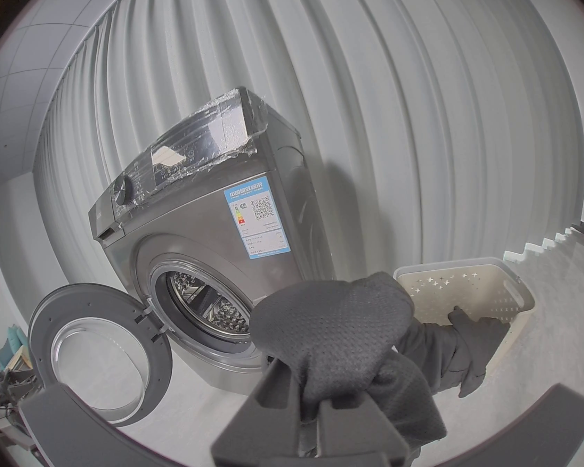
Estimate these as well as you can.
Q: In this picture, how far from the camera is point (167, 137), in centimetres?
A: 23.7 centimetres, roughly.
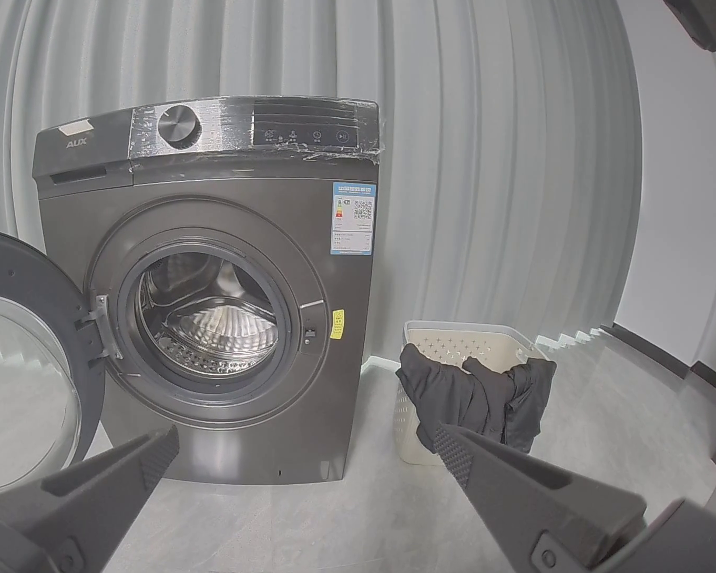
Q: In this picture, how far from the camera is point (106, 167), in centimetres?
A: 28.2 centimetres, roughly.
